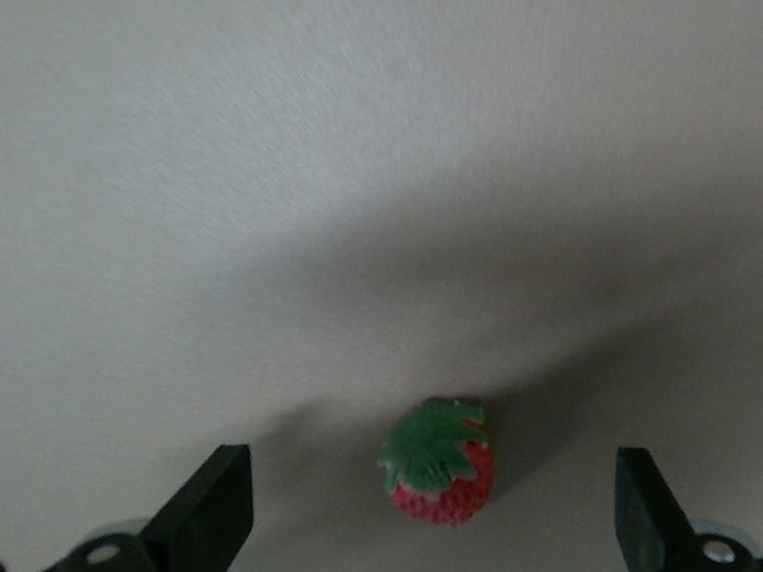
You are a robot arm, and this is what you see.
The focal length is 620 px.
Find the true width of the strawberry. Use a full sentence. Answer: The physical width of the strawberry comes out to 0.032 meters.
